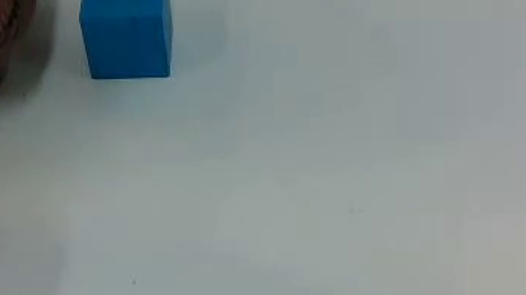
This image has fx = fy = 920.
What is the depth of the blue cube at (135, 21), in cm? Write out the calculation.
True size ≈ 5.4 cm
Endpoints: (79, 21), (171, 21)
Apparent size = 171 - 79 = 92 px
Depth = focal length × true size / apparent size = 920 × 5.4 / 92 = 54.0 cm
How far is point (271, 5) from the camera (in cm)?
61.0
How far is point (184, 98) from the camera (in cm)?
55.8
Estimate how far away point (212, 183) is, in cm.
51.3
